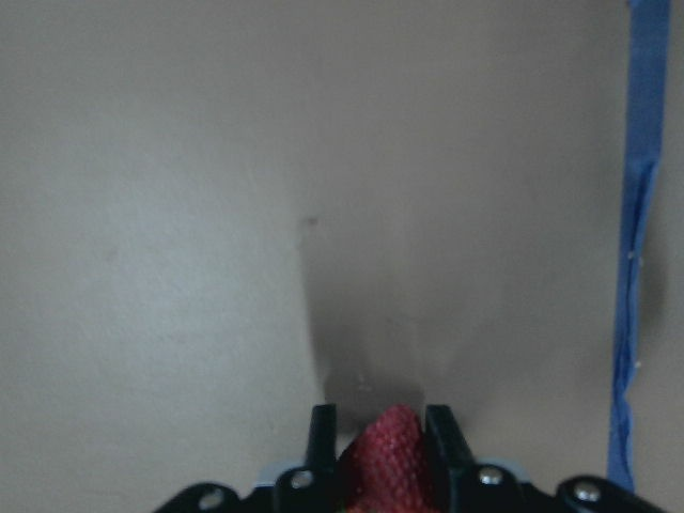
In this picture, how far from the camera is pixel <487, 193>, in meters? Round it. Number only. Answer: 0.14
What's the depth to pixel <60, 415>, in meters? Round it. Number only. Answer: 0.16
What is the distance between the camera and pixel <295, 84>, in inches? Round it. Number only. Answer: 5
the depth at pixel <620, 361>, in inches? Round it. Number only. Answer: 6
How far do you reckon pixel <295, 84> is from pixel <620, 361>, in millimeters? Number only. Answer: 127
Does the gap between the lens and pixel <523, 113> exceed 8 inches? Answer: No.
